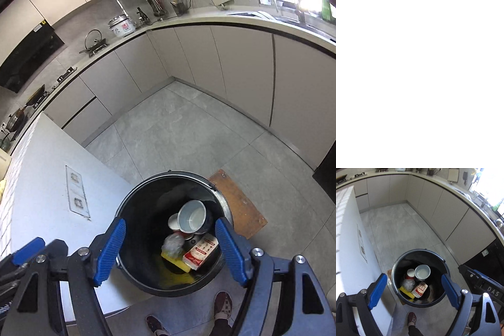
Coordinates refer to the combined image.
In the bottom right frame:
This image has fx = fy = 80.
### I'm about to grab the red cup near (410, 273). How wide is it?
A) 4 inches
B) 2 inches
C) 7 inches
B)

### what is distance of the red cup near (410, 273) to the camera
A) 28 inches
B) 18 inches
B)

